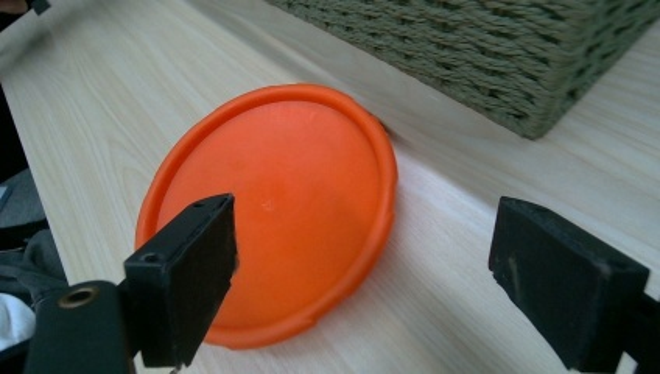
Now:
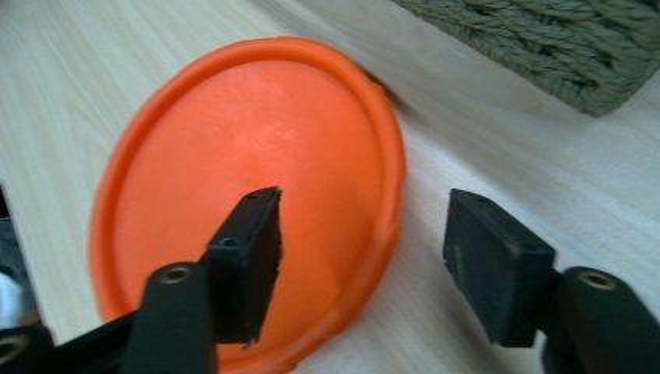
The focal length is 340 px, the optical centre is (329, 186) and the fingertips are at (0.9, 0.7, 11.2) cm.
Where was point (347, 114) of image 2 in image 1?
[352, 139]
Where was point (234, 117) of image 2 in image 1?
[258, 145]
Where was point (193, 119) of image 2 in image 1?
[225, 146]
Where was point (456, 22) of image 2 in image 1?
[430, 75]
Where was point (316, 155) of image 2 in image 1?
[326, 172]
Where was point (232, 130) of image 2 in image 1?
[257, 155]
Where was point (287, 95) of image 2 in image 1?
[303, 127]
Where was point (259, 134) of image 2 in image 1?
[279, 158]
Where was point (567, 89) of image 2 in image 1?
[510, 121]
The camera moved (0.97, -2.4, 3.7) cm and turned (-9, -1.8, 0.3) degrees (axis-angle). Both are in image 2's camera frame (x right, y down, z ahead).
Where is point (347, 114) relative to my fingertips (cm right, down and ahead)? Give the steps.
Same point in image 1: (352, 139)
Lens distortion: small
Without the rotation = (352, 139) rotated by (9, 1.8, -0.3) degrees = (363, 83)
Parallax in y = 83 − 114 = -31 px
Pixels from centre = 83 − 186 = -103 px
Depth = (focal length × move down − pixels from centre × move ahead) / parallax = (340 × (-2.4) − (-103) × 3.7) / (-31) = (-816 − (-381.1)) / (-31) = -434.9 / (-31) = 14.0 cm
Right of the camera = (x − centre x) × depth / focal length = (347 − 329) × 14.0 / 340 = 0.7 cm
Down from the camera = (y − centre y) × depth / focal length = (114 − 186) × 14.0 / 340 = -3.0 cm
Offset = (right, down, depth) − fingertips = (0.7, -3.0, 14.0) − (0.9, 0.7, 11.2) = (-0.2, -3.7, 2.8) cm
If I closed now, would that point be between the fingertips? no
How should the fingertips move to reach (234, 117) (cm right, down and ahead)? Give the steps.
Same point in image 1: (258, 145)
Lens distortion: small
Without the rotation = (258, 145) rotated by (9, 1.8, -0.3) degrees = (267, 90)
Parallax in x = 267 − 234 = 33 px
Pixels from centre = 267 − 329 = -62 px
Depth = (focal length × move right − pixels from centre × move ahead) / parallax = (340 × 0.97 − (-62) × 3.7) / 33 = (329.8 − (-229.4)) / 33 = 559.2 / 33 = 16.9 cm
Right of the camera = (x − centre x) × depth / focal length = (234 − 329) × 16.9 / 340 = -4.7 cm
Down from the camera = (y − centre y) × depth / focal length = (117 − 186) × 16.9 / 340 = -3.4 cm
Offset = (right, down, depth) − fingertips = (-4.7, -3.4, 16.9) − (0.9, 0.7, 11.2) = (-5.6, -4.1, 5.7) cm
If I closed now, would that point be between the fingertips? no
